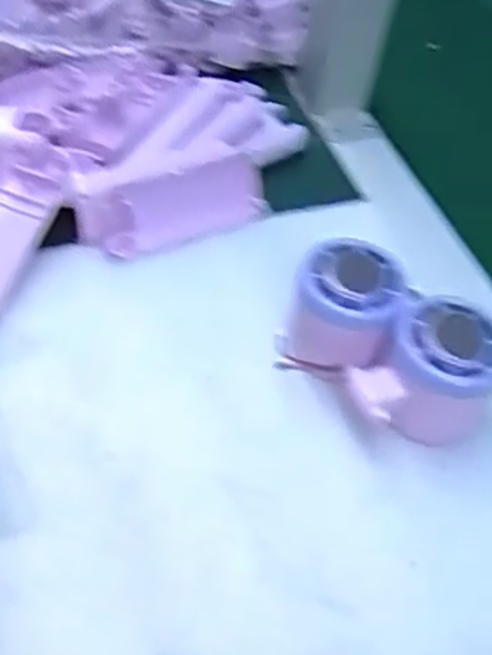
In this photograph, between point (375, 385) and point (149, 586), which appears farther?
point (375, 385)

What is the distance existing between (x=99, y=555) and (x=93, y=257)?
0.176 metres

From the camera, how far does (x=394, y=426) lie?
1.334 feet

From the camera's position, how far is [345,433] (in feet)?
1.338

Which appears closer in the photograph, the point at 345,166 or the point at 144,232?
the point at 144,232

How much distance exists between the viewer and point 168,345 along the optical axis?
0.440m

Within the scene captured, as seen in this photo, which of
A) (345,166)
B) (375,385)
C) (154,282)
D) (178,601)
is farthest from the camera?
(345,166)

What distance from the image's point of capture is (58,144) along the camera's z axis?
0.489 metres

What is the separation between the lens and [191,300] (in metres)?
0.460

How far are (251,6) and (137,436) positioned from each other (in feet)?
1.067

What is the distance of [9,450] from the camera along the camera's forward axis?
0.389 m

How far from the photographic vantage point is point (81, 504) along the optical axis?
1.239 ft

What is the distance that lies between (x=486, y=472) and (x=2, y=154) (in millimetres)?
318

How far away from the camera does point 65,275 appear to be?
1.513 feet

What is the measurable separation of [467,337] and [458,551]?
9.9 centimetres

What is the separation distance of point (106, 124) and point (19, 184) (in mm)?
82

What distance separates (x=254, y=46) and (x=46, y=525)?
359mm

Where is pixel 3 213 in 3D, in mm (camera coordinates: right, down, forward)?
(-137, -65, 461)

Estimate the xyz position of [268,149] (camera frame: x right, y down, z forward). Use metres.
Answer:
(0.014, -0.112, 0.511)

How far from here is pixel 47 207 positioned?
0.460 m

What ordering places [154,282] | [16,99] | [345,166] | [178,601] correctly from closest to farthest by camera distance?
[178,601] < [154,282] < [16,99] < [345,166]

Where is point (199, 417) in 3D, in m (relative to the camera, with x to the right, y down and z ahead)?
(-0.023, 0.045, 0.411)

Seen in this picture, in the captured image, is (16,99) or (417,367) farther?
(16,99)
